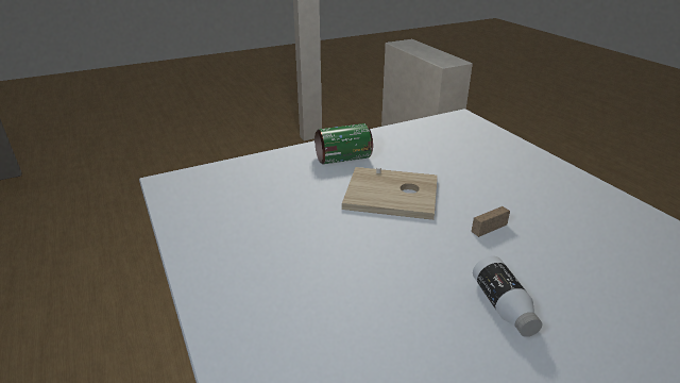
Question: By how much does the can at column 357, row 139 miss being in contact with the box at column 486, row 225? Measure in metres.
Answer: approximately 0.290 metres

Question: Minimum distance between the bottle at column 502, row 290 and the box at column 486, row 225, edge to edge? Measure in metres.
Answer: approximately 0.101 metres

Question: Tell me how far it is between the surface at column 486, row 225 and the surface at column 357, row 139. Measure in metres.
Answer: approximately 0.326 metres

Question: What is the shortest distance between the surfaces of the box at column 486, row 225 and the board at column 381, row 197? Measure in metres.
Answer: approximately 0.067 metres

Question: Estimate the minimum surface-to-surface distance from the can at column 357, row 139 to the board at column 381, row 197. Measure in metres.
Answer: approximately 0.031 metres

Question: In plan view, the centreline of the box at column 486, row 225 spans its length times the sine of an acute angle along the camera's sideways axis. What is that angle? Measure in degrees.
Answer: approximately 59°

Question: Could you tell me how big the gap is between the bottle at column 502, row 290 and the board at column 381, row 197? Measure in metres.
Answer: approximately 0.164 metres

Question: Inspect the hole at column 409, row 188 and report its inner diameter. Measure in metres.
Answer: approximately 0.036 metres

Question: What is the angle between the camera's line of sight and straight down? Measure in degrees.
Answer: approximately 59°

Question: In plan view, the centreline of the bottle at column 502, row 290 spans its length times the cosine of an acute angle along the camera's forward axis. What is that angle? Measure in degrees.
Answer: approximately 12°

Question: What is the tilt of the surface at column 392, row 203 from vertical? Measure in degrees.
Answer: approximately 88°

